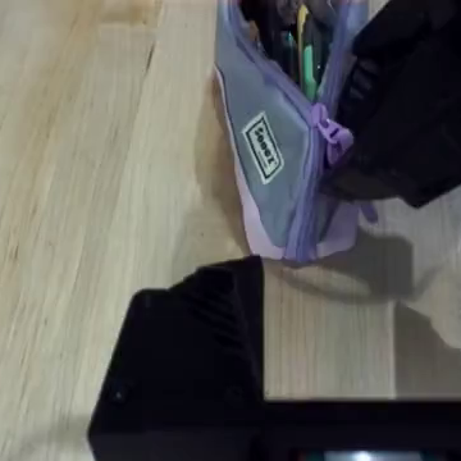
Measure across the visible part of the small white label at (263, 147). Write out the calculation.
Actual size ≈ 3.7 cm
Edges: (252, 119), (275, 176)
Apparent size = √((275 − 252)² + (176 − 119)²) = 61 px
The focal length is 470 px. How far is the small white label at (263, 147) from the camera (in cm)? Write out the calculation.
Depth = focal length × actual size ÷ apparent size = 470 × 3.7 ÷ 61 = 28.5 cm
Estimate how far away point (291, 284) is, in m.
0.299
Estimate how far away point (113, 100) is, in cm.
34.5
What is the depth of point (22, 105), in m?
0.338
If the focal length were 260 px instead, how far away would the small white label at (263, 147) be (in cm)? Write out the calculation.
Depth = focal length × actual size ÷ apparent size = 260 × 3.7 ÷ 61 = 15.8 cm
